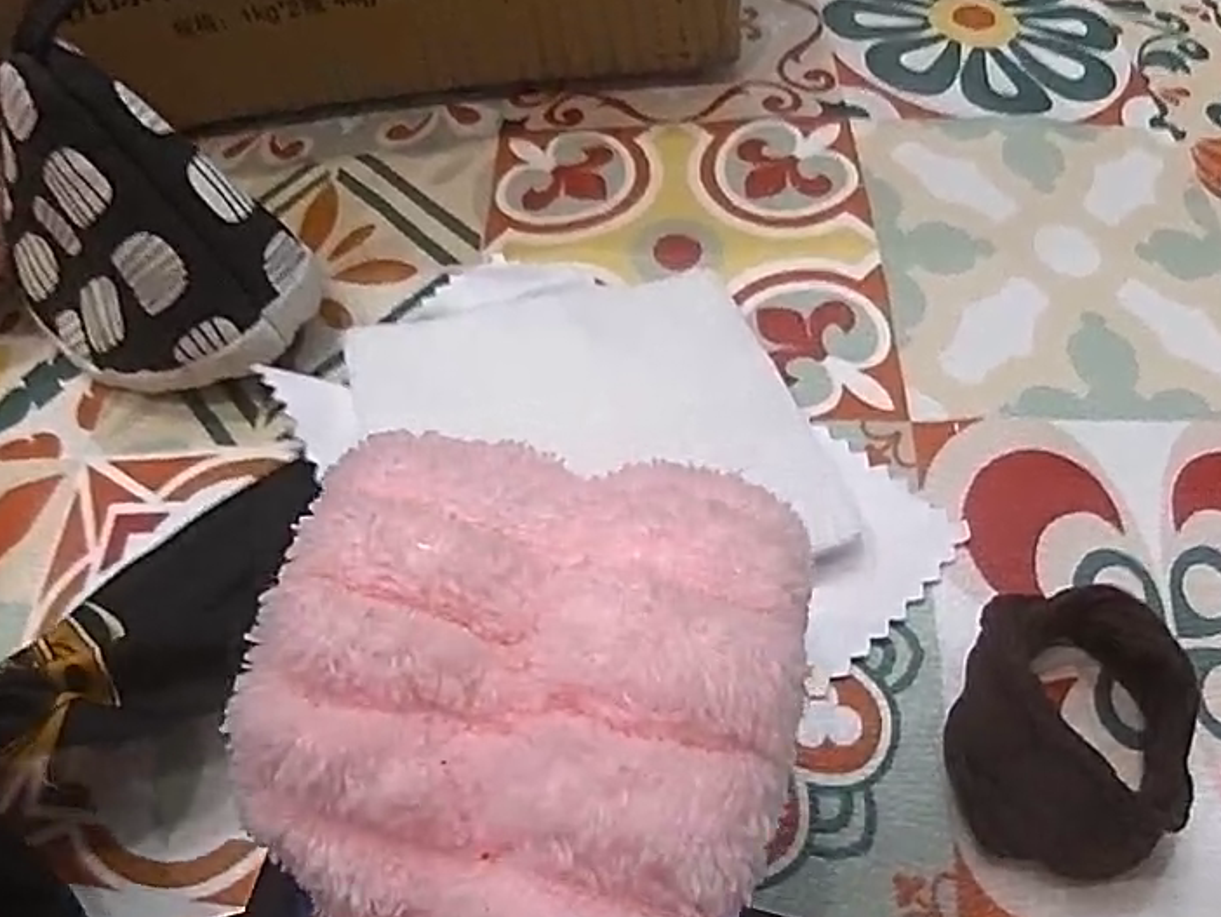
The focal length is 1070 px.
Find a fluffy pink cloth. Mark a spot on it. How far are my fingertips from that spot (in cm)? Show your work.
Where the fingertips would meet: pixel (500, 847), depth ~ 12.9 cm
Fluffy pink cloth: pixel (519, 700), depth ~ 9.4 cm
Forward = object depth - fingertip depth = 9.4 - 12.9 = -3.5 cm
Right of the fingertips ~ 0.1 cm
Down from the fingertips ~ -2.3 cm
Total distance = sqrt(forward**2 + right**2 + down**2) = sqrt((-3.5)**2 + 0.1**2 + (-2.3)**2) = 4.2 cm
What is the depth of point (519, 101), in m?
0.275
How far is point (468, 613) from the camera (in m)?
0.097
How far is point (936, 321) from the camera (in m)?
0.209
